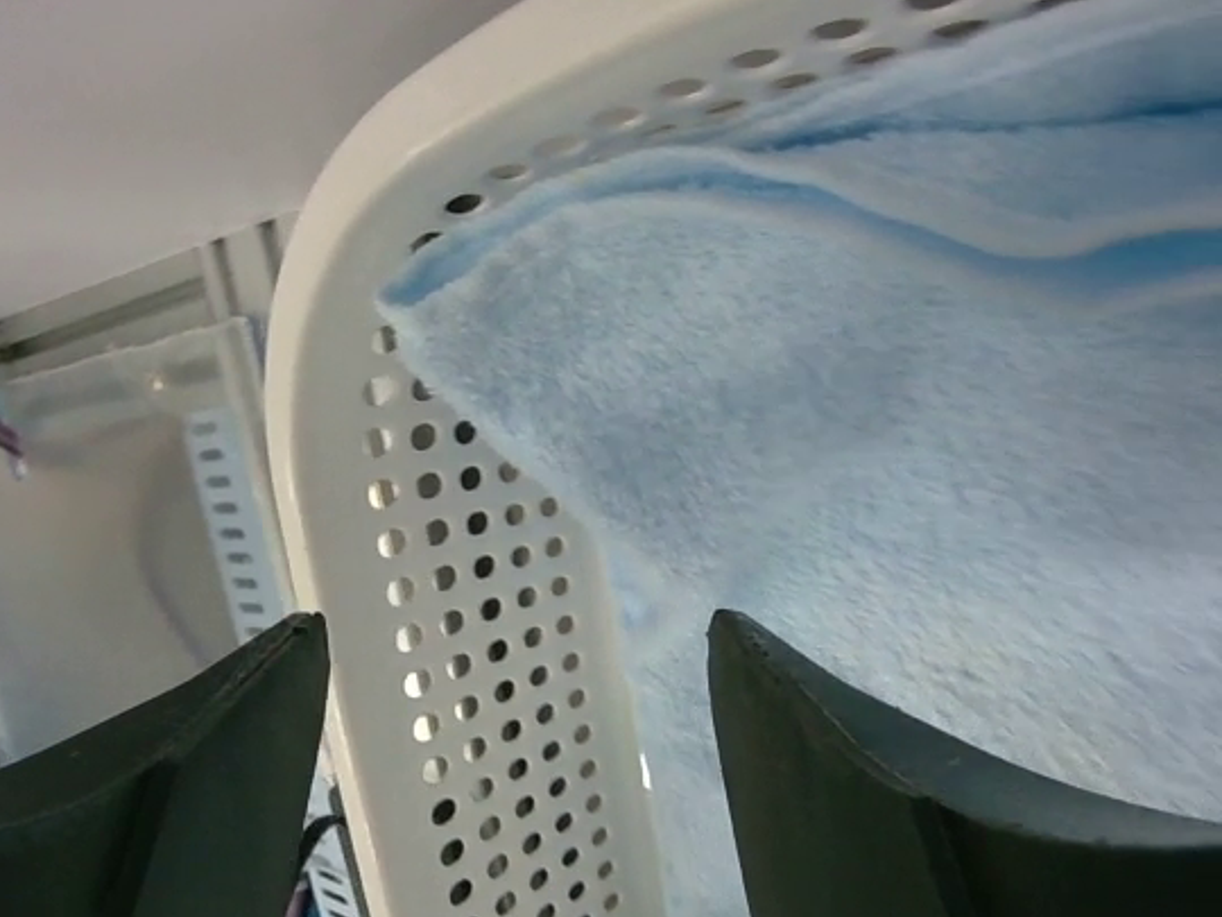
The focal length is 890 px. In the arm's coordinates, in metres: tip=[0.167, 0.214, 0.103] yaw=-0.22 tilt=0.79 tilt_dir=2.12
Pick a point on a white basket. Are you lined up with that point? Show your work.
White basket: pixel (485, 746)
Going straight down, the gripper lands at: (679, 529)
Offset right in the image ≈ -0.043 m
Offset up in the image ≈ -0.063 m
Image right, in the arm's axes = (cos(yaw), sin(yaw)) = (cos(-0.22), sin(-0.22)) = (0.976, -0.218)
Image up, in the arm's axes = (-sin(yaw), cos(yaw)) = (0.218, 0.976)
Move = offset right × image right + offset up × image up = -0.043 × (0.976, -0.218) + (-0.063) × (0.218, 0.976) = (-0.056, -0.052) m
Goal = tip + move = (0.167, 0.214) + (-0.056, -0.052) = (0.111, 0.162) m
Distance to move = √((-0.056)² + (-0.052)²) = 0.076 m
Lined up (within 0.02 m)? 0.076 ≥ 0.02, so no
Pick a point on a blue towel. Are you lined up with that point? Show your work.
Blue towel: pixel (863, 365)
Going straight down, the gripper lands at: (679, 529)
Offset right in the image ≈ 0.034 m
Offset up in the image ≈ 0.039 m
Image right, in the arm's axes = (cos(yaw), sin(yaw)) = (cos(-0.22), sin(-0.22)) = (0.976, -0.218)
Image up, in the arm's axes = (-sin(yaw), cos(yaw)) = (0.218, 0.976)
Move = offset right × image right + offset up × image up = 0.034 × (0.976, -0.218) + 0.039 × (0.218, 0.976) = (0.042, 0.031) m
Goal = tip + move = (0.167, 0.214) + (0.042, 0.031) = (0.209, 0.245) m
Distance to move = √(0.042² + 0.031²) = 0.052 m
Lined up (within 0.02 m)? 0.052 ≥ 0.02, so no
